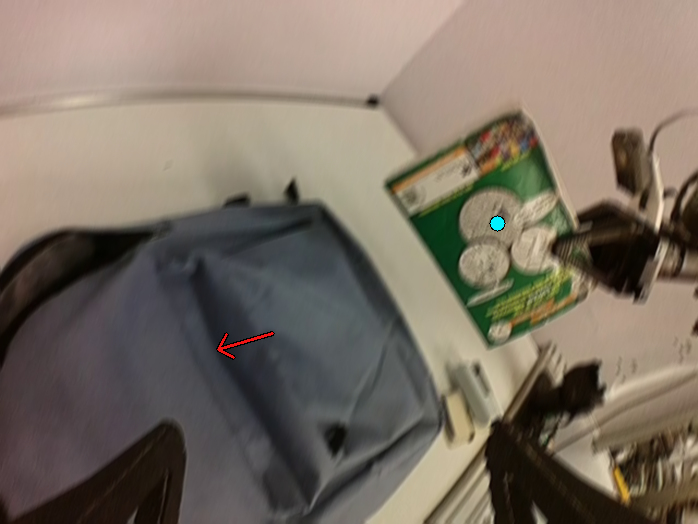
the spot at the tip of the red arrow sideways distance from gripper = 9.7 centimeters to the left.
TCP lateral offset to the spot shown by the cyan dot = 13.1 centimeters to the right.
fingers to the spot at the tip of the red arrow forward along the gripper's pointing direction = 15.6 centimeters.
